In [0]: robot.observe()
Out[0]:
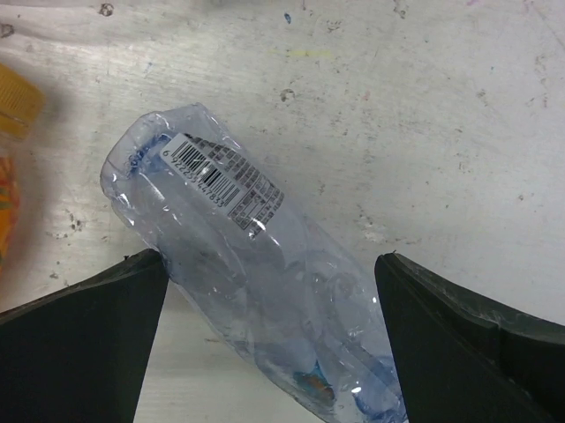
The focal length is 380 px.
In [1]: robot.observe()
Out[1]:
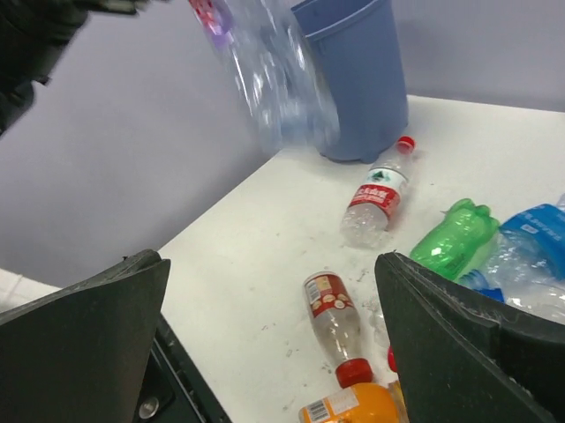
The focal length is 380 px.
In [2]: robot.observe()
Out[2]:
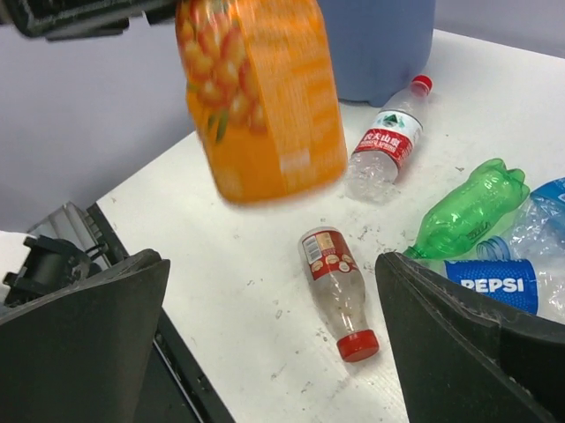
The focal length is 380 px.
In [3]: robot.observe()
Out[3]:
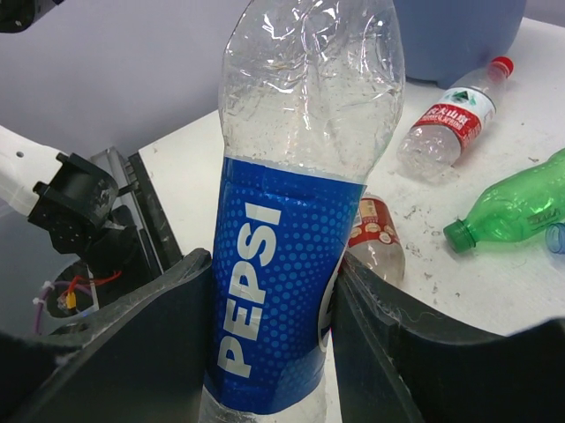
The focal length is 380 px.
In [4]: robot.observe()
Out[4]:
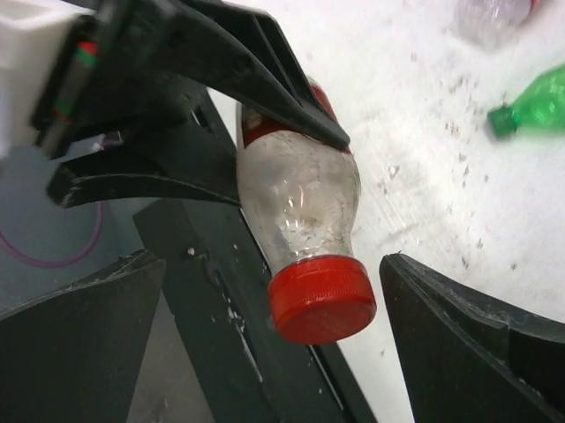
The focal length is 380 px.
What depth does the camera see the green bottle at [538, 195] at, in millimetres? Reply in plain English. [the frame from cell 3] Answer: It's roughly 356mm from the lens.
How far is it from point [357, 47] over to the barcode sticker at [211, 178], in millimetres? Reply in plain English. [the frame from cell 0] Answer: Around 91mm.
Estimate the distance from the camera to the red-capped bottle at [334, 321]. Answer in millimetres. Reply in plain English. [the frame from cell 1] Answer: The camera is 461mm from the red-capped bottle at [334, 321].
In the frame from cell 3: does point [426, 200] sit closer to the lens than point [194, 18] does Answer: yes
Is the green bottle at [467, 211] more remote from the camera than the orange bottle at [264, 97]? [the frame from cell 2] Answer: yes
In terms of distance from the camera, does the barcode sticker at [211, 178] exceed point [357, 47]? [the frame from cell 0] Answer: no
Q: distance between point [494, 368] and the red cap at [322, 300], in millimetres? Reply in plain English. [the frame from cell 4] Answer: My estimate is 65mm.
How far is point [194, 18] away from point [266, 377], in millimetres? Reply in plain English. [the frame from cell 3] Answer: My estimate is 667mm.
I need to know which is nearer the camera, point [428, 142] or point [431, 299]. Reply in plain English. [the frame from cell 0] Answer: point [431, 299]
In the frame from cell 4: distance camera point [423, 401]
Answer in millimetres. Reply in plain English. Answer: 107mm, roughly.
